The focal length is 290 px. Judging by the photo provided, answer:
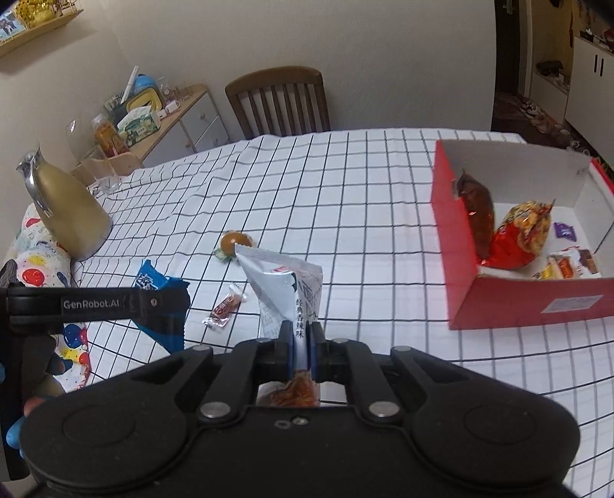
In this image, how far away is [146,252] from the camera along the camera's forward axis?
46.9cm

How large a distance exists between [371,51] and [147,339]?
1178 millimetres

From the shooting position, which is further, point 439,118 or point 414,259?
point 439,118

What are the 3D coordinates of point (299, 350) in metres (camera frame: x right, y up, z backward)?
(-0.001, -0.037, -0.115)

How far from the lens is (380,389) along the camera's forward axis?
65mm

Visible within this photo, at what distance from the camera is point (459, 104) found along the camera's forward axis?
978mm

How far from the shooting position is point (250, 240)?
0.39 m

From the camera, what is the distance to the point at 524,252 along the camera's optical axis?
24.6cm

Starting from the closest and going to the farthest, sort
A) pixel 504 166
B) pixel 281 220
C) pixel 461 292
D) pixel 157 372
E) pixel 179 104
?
pixel 157 372 < pixel 461 292 < pixel 504 166 < pixel 281 220 < pixel 179 104

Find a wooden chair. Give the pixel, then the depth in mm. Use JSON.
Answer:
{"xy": [280, 100], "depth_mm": 1082}

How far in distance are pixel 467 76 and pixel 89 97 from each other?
1546mm

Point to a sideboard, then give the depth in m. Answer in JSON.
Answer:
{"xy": [169, 131], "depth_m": 0.831}

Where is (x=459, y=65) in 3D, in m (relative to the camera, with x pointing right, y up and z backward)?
(0.646, 0.805, -0.830)

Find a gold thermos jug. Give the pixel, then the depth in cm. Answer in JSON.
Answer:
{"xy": [65, 214], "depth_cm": 44.5}

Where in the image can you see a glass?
(103, 180)

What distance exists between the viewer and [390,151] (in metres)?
0.48

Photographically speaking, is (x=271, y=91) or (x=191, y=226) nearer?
(x=191, y=226)

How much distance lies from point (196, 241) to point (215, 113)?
3.135 ft

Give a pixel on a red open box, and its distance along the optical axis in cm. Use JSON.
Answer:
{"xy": [510, 299], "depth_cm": 20.1}

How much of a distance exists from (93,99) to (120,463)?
1291 mm

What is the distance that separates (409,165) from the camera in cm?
44.4

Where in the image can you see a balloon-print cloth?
[45, 264]

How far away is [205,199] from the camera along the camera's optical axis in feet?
1.69
